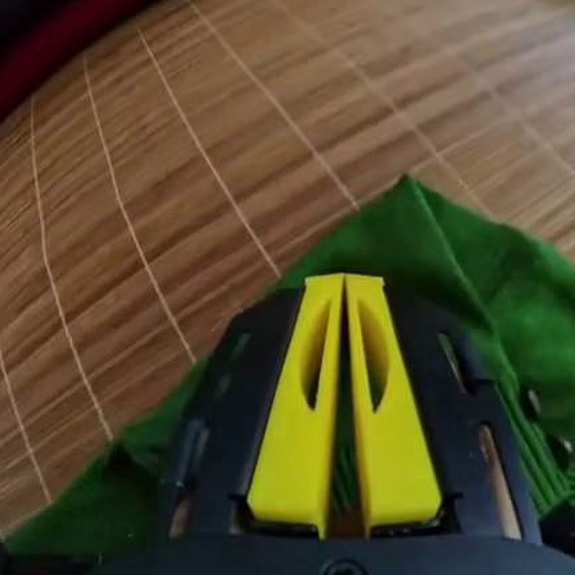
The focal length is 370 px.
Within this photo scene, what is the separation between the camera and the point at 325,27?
25.7 cm

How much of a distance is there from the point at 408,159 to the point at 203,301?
0.14 metres

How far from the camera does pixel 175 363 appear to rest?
201mm

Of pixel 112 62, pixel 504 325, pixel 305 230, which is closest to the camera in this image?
pixel 504 325

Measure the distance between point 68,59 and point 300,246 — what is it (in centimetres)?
37.9

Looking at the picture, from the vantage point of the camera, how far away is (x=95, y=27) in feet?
1.08

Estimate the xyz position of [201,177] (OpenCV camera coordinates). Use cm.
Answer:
(-5.7, -7.1, 23.7)

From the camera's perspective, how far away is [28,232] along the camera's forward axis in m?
0.27

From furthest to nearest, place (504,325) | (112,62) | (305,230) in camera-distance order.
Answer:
(112,62) > (305,230) > (504,325)

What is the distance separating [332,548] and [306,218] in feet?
0.58

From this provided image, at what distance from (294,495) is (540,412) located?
131 mm

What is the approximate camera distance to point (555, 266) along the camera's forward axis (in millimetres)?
151

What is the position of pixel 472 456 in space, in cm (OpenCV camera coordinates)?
(3.5, 3.3, 6.2)

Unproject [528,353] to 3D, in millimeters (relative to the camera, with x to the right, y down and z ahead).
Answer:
(107, 30, 142)

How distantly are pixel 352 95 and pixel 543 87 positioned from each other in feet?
0.44

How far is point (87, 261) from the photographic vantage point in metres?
0.24

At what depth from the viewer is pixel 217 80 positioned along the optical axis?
10.42 inches

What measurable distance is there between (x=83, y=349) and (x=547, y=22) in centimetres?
42.1

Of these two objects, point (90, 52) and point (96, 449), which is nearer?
point (96, 449)

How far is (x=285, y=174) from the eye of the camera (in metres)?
0.22

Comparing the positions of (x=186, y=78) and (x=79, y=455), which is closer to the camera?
(x=79, y=455)

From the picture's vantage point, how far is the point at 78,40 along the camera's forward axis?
0.33 meters

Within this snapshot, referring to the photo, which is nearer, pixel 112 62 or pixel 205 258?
pixel 205 258
